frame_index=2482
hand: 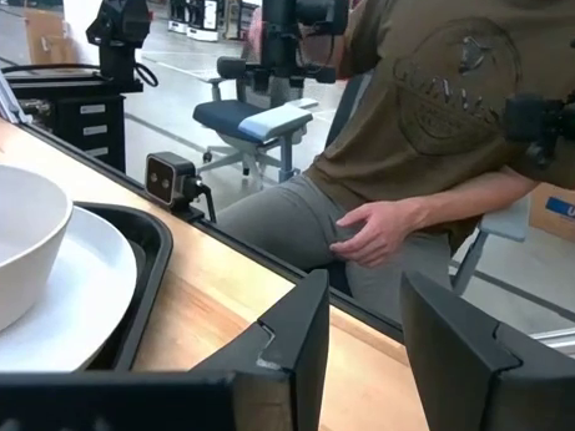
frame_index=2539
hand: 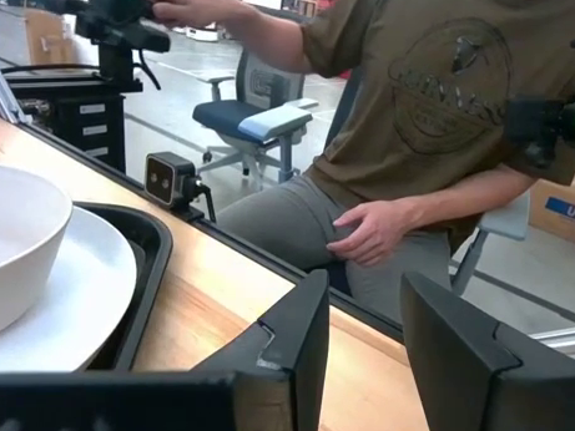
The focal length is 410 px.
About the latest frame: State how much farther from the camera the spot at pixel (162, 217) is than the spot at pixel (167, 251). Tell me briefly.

The gap is 8.6 centimetres.

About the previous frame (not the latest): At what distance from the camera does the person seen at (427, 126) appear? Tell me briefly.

I'd estimate 57.2 centimetres.

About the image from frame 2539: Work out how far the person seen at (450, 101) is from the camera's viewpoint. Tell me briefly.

About 55.4 centimetres from the camera.

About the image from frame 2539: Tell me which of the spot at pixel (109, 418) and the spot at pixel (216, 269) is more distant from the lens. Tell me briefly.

That's the spot at pixel (216, 269).

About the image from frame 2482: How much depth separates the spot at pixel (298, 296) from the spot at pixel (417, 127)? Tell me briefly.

Roughly 49.4 centimetres farther from the camera.

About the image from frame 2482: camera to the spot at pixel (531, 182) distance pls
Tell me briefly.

56.8 centimetres from the camera.

